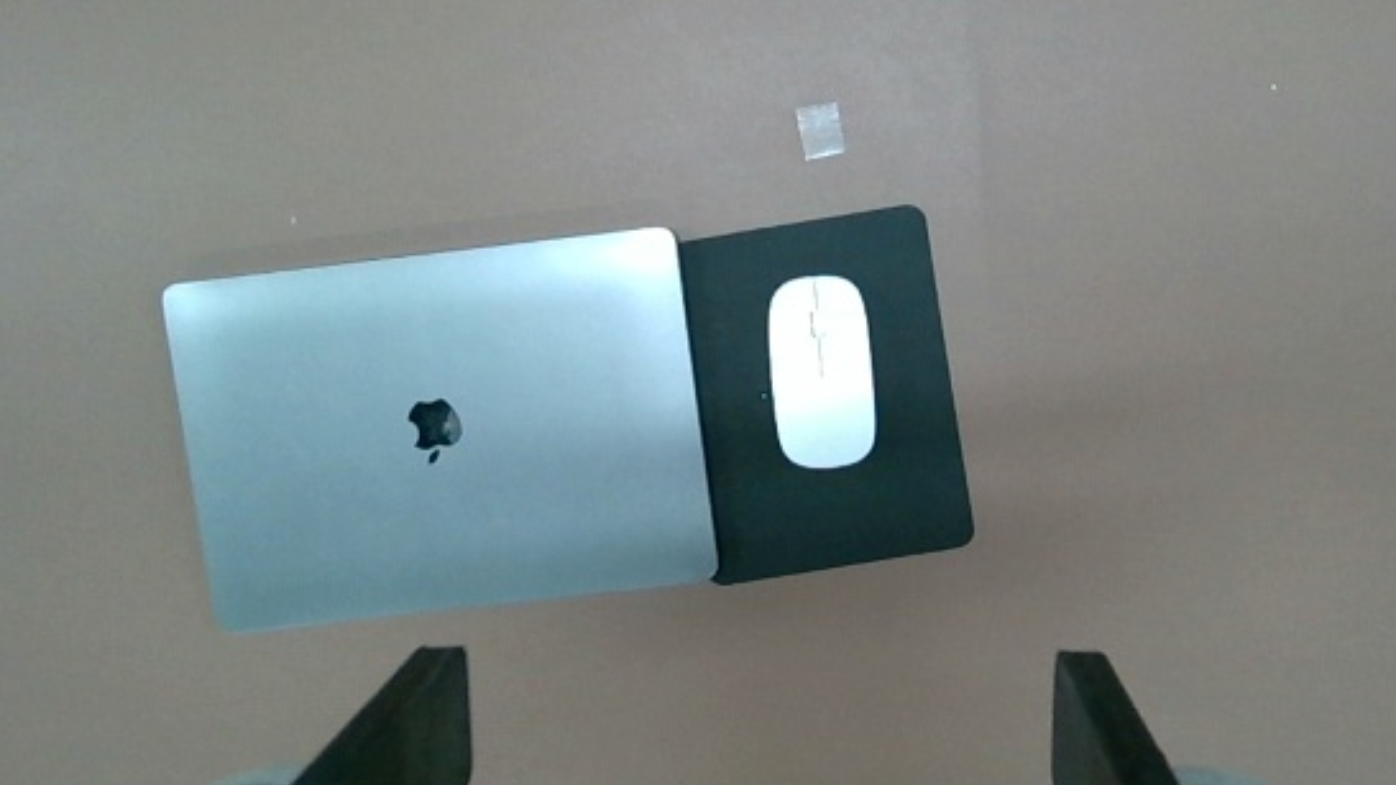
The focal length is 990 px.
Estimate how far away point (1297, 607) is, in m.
0.598
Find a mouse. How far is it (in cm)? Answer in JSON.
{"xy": [822, 364], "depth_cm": 58.4}
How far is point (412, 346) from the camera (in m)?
0.572
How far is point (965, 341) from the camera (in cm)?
58.6
